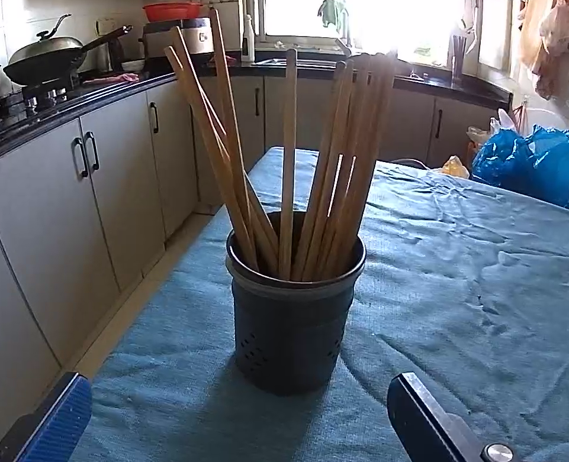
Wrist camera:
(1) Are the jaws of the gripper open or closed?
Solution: The jaws of the gripper are open.
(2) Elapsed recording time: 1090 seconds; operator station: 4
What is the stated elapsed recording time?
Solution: The elapsed recording time is 1090 seconds.
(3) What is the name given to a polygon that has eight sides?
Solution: An octagon
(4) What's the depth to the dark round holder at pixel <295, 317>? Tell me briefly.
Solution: That's 19.2 centimetres.
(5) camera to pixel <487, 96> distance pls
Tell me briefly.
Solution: About 135.9 centimetres.
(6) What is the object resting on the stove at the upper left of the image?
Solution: A wok with a lid
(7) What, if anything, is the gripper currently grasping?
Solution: The gripper is not grasping anything.
